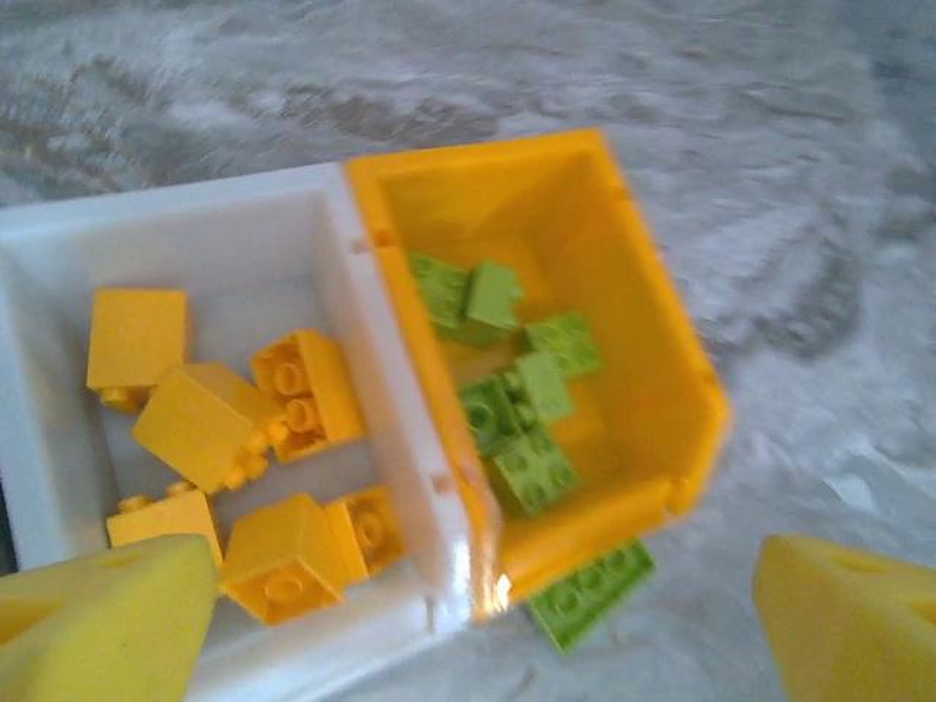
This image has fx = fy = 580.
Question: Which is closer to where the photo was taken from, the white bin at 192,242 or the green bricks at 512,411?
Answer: It looks like the white bin is nearer.

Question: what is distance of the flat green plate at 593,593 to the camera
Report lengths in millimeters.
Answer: Maybe 264 millimeters.

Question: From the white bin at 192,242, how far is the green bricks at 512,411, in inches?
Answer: ~5.8 inches

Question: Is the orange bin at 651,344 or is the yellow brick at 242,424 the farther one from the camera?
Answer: It's the orange bin.

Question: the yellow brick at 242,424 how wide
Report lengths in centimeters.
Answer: Roughly 5.0 centimeters.

